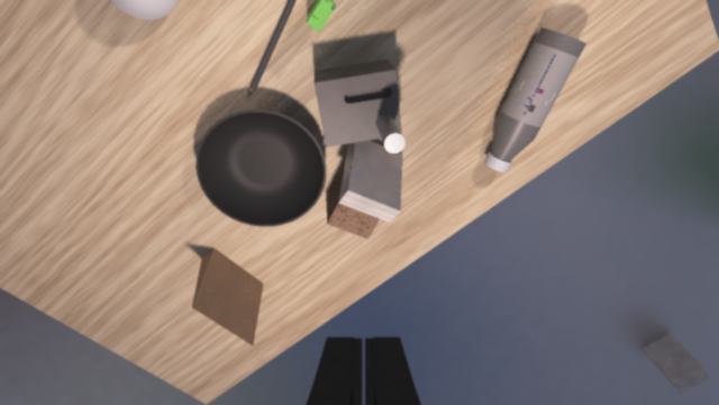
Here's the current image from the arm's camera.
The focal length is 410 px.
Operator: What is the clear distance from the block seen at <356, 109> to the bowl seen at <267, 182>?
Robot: 9 mm
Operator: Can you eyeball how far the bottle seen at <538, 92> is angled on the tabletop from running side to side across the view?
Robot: 72 degrees
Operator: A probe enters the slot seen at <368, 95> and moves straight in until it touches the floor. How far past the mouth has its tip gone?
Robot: 11 mm
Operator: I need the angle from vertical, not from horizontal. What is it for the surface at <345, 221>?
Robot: 90 degrees
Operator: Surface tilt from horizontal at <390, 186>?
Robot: 66 degrees
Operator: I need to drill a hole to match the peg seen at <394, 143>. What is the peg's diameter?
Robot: 19 mm
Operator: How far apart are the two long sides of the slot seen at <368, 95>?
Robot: 11 mm
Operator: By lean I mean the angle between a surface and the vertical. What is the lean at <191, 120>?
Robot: 90 degrees
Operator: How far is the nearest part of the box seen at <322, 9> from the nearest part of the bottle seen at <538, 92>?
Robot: 214 mm
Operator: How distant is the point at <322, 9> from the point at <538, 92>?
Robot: 242 mm
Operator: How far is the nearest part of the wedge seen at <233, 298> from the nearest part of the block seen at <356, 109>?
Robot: 220 mm
